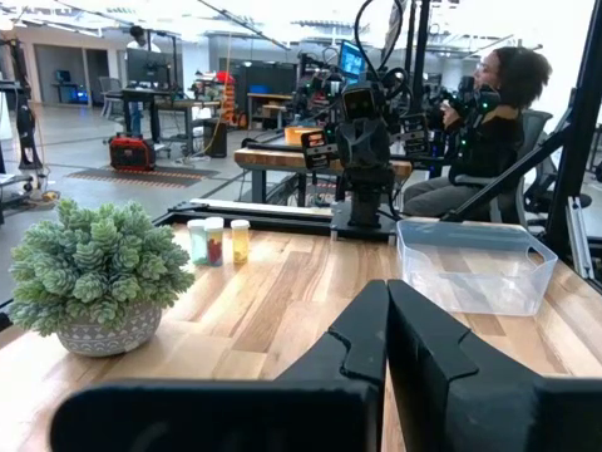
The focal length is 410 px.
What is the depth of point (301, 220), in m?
0.800
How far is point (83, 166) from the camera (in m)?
4.657
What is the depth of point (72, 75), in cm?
487.0
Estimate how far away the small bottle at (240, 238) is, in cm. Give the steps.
Physical span ≈ 6.4 cm
Opposite edges: (240, 220), (240, 263)
Apparent span = 263 − 220 = 43 px
Depth = focal length × physical span ÷ apparent span = 410 × 6.4 ÷ 43 = 61.0 cm
